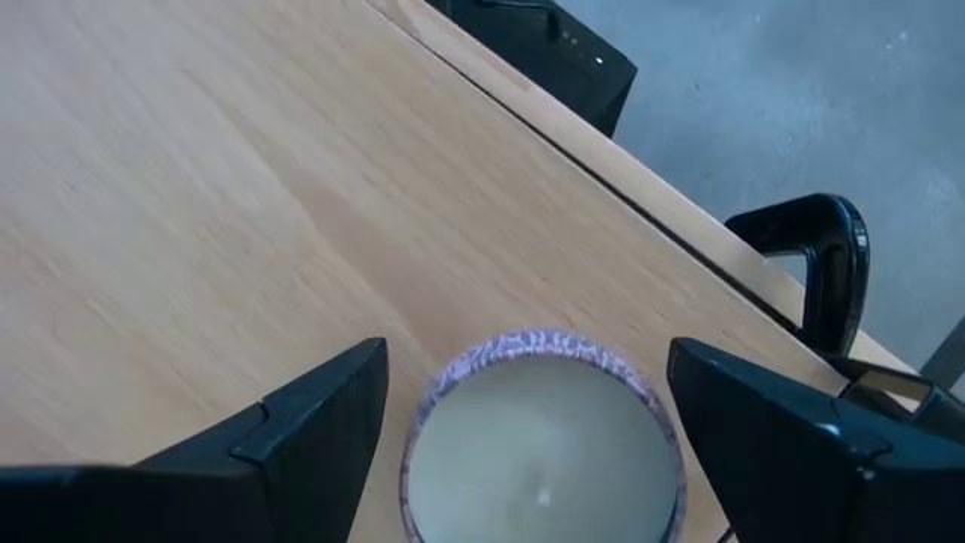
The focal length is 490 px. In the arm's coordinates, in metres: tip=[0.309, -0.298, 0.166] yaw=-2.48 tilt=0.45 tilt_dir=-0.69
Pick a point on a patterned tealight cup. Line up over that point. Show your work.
Patterned tealight cup: pixel (540, 459)
Spot straight below the gripper: (539, 354)
Error right in the picture: about 0.000 m
Error up in the picture: about -0.021 m
Picture right, in the arm's axes = (cos(yaw), sin(yaw)) = (cos(-2.48), sin(-2.48)) = (-0.789, -0.614)
Picture up, in the arm's axes = (-sin(yaw), cos(yaw)) = (0.614, -0.789)
Move = error right * picture right + error up * picture up = 0.000 * (-0.789, -0.614) + (-0.021) * (0.614, -0.789) = (-0.013, 0.017) m
Goal = tip + move = (0.309, -0.298) + (-0.013, 0.017) = (0.296, -0.281) m
Length of the move = sqrt((-0.013)^2 + 0.017^2) = 0.021 m
Lined up to begin with (within 0.02 m)? 0.021 >= 0.02, so no
